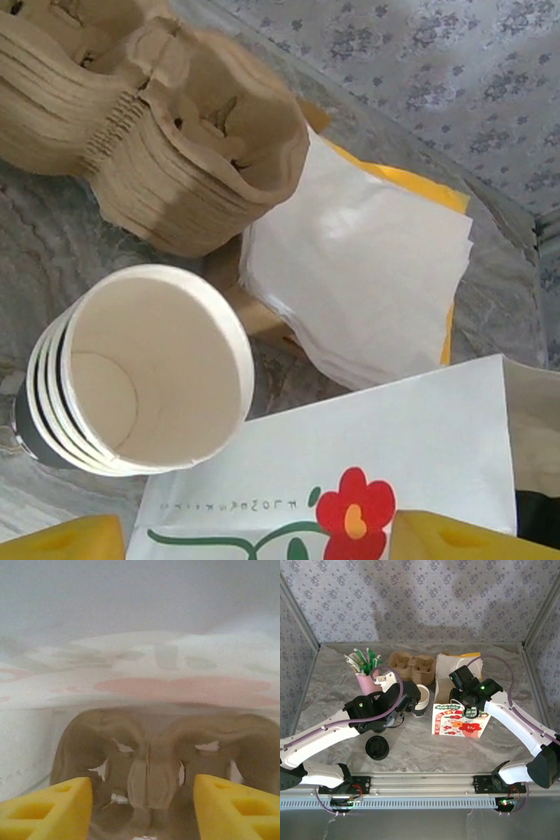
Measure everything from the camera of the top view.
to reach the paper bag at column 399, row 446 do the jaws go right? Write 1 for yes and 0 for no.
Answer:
1
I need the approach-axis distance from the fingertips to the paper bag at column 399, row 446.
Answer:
0.102m.
